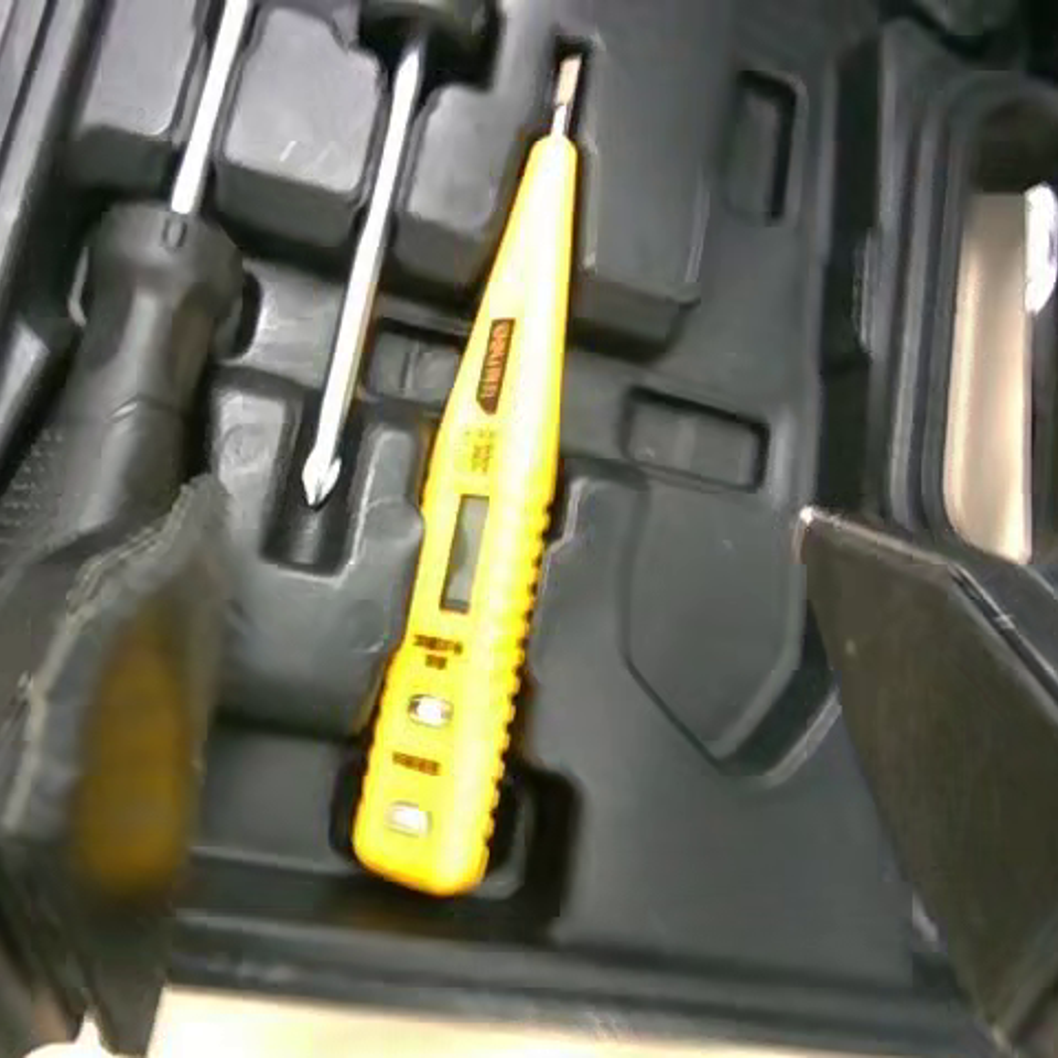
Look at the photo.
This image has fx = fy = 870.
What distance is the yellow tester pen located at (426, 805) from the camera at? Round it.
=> 0.11 m.
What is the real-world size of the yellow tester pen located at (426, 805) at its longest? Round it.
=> 0.13 m.
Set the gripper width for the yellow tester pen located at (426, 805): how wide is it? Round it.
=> 0.02 m.
